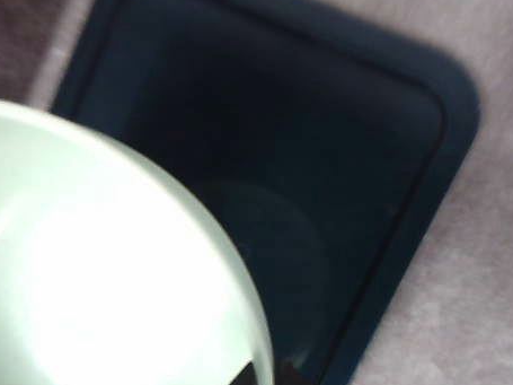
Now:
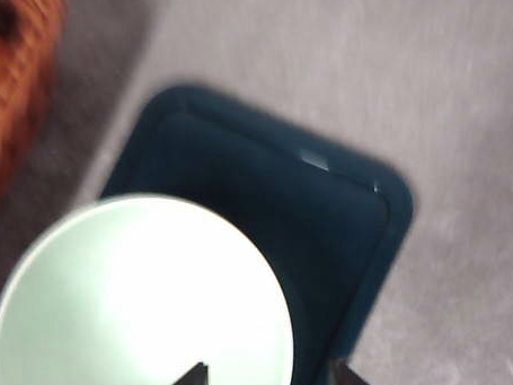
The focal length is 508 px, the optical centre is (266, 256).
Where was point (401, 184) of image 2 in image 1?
[464, 80]
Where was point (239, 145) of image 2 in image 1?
[234, 28]
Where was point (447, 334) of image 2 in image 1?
out of view
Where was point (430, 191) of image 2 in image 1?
[504, 88]
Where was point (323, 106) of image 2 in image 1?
out of view
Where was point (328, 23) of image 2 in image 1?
out of view
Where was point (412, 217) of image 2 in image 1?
[477, 127]
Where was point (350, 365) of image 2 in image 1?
[383, 328]
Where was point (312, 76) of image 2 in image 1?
out of view
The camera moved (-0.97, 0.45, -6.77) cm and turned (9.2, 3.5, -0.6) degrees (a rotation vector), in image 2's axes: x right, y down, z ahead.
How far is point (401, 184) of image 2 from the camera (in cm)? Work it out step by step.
Same point in image 1: (464, 80)
Lens distortion: small
Corrected for the turn = (464, 80) rotated by (-9.2, -3.5, 0.6) degrees = (423, 172)
Shift in x = 423 - 401 = 22 px
Pixels from centre = 423 - 266 = 157 px
Depth = (focal length * move right - pixels from centre * move ahead) / shift = (508 * (-0.97) - 157 * (-6.77)) / 22 = (-492.76 - (-1062.89)) / 22 = 570.13 / 22 = 25.9 cm
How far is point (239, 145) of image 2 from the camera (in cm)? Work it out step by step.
Same point in image 1: (234, 28)
Lens distortion: small
Corrected for the turn = (234, 28) rotated by (-9.2, -3.5, 0.6) degrees = (207, 119)
Shift in x = 207 - 239 = -32 px
Pixels from centre = 207 - 266 = -59 px
Depth = (focal length * move right - pixels from centre * move ahead) / shift = (508 * (-0.97) - (-59) * (-6.77)) / (-32) = (-492.76 - 399.43) / (-32) = -892.19 / (-32) = 27.9 cm
